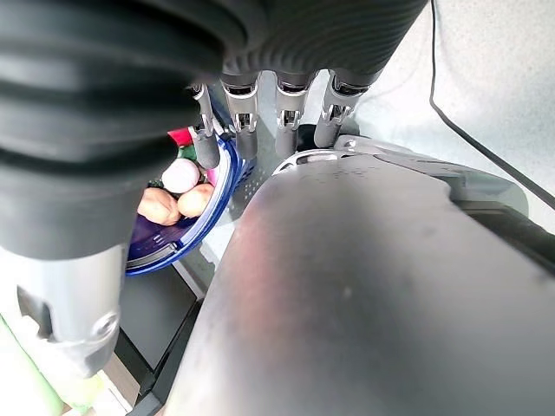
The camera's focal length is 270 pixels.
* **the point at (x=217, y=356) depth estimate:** 49 millimeters
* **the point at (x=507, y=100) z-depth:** 508 millimeters
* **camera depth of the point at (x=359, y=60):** 82 millimeters
